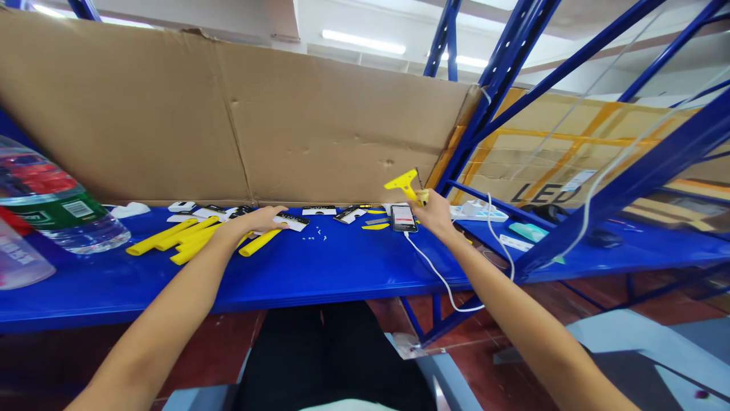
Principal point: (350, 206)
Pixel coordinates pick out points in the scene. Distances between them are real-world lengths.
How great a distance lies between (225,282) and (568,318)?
2.112 metres

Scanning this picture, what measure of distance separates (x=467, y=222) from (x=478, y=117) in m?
0.465

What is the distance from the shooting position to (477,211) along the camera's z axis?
65.8 centimetres

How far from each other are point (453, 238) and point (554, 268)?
41.1cm

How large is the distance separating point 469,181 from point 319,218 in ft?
1.968

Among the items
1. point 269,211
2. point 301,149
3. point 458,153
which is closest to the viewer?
point 269,211

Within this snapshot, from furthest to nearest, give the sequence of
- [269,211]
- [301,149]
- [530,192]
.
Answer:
[530,192] > [301,149] > [269,211]

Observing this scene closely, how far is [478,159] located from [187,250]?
2.996 feet

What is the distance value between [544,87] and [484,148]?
0.231m

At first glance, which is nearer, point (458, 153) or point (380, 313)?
point (458, 153)

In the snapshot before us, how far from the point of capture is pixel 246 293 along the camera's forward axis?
1.217 ft

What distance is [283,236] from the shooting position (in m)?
0.477

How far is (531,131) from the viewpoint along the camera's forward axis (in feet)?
1.911

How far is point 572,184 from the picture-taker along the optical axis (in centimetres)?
82.0

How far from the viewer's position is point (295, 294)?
1.318 ft

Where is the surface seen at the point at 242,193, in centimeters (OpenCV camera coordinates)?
(-36.8, -5.9, 61.5)

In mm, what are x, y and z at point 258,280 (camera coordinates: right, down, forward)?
(-197, 211, 386)

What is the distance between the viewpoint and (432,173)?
0.649m

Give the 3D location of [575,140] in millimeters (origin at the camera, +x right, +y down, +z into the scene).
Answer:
(806, -313, 642)

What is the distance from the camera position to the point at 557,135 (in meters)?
0.620

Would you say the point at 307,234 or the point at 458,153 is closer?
the point at 307,234

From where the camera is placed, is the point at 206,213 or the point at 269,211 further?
the point at 206,213

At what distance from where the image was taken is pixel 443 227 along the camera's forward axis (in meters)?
0.368
